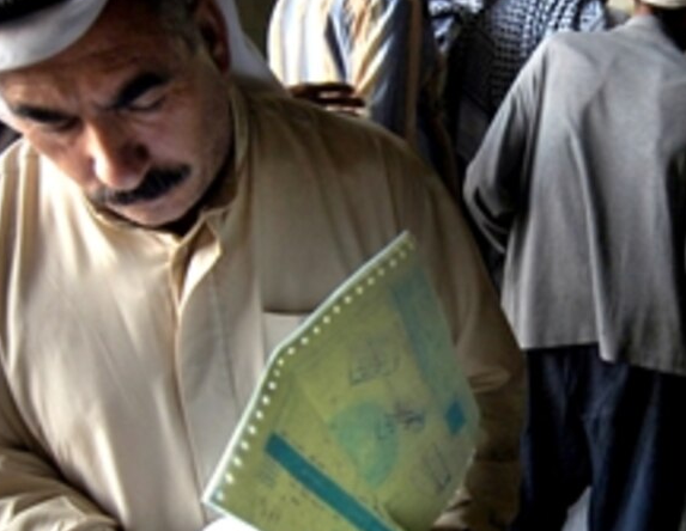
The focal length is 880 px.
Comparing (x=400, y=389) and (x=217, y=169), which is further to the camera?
(x=217, y=169)

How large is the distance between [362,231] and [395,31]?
1.23 metres

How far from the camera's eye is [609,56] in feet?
5.53

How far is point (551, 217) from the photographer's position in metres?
1.77

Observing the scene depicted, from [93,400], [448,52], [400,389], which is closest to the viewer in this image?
[400,389]

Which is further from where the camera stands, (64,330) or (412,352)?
(64,330)

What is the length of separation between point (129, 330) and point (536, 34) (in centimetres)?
200

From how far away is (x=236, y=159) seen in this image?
0.88 metres

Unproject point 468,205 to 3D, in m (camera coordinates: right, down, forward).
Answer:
(0.28, -0.13, 1.92)

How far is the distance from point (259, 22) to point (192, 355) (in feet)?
13.8

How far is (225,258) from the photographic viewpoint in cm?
86

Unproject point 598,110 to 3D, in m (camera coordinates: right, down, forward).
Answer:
(0.50, -0.31, 1.68)

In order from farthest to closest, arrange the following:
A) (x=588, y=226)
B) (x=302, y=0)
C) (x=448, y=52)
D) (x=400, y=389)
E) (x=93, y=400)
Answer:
(x=448, y=52) → (x=302, y=0) → (x=588, y=226) → (x=93, y=400) → (x=400, y=389)

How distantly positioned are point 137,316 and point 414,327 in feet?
0.95

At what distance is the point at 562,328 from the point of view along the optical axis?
1.80m

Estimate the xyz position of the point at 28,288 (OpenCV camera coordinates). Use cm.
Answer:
(-29, 2, 86)

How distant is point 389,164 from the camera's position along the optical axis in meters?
0.95

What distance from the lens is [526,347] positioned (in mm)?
1835

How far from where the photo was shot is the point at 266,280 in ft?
2.87

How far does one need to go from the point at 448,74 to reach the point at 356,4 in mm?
747

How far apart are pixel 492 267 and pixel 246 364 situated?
5.47 feet

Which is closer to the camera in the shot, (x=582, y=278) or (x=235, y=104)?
(x=235, y=104)

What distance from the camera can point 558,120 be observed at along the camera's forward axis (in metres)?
1.72
